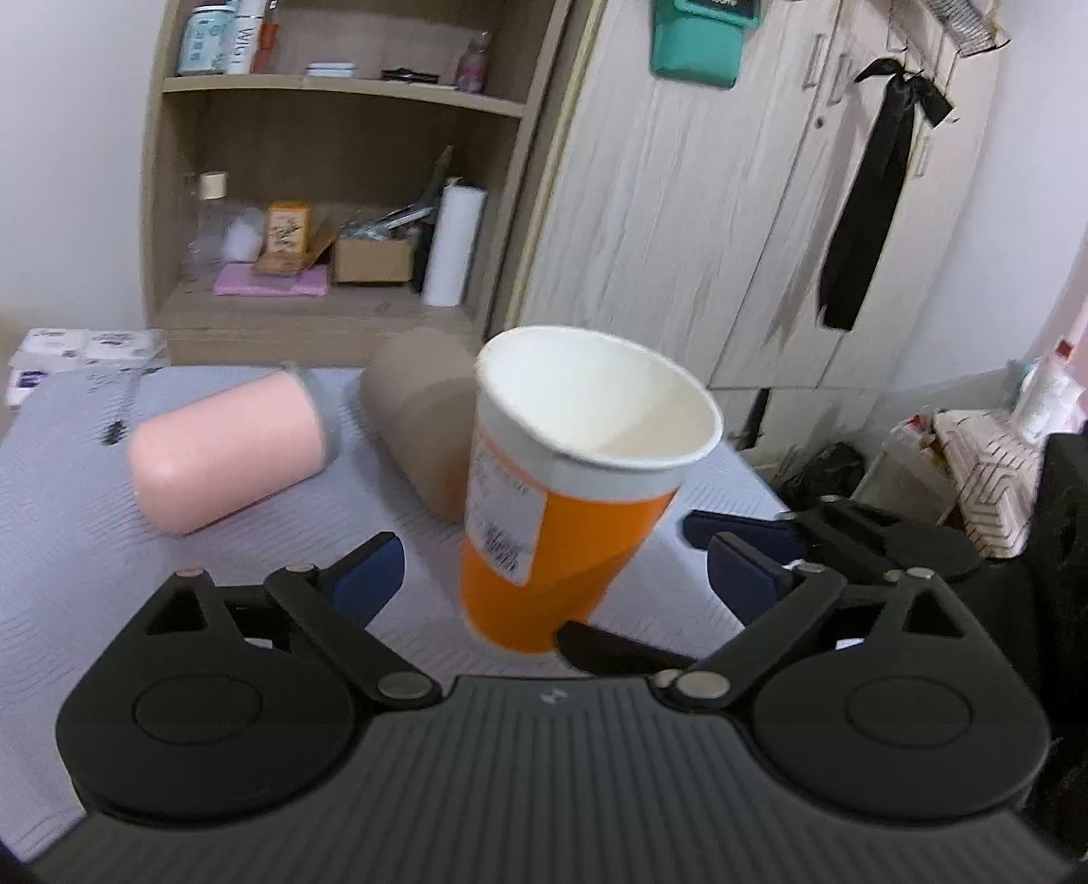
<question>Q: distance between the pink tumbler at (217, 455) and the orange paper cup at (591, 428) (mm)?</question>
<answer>176 millimetres</answer>
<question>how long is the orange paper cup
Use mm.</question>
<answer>121 millimetres</answer>
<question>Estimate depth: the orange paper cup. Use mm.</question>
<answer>201 millimetres</answer>
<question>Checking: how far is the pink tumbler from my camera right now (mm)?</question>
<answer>204 millimetres</answer>
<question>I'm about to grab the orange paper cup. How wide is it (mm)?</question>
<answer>67 millimetres</answer>
